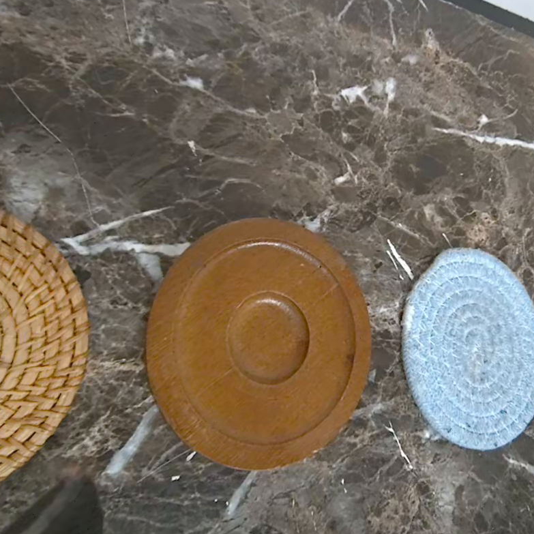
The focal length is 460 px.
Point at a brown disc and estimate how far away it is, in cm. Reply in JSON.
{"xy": [258, 327], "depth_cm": 22.0}
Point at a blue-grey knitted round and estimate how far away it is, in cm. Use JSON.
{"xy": [471, 330], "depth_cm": 27.3}
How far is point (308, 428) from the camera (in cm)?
21.6
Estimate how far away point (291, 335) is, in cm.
22.6
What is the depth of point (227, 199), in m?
0.24
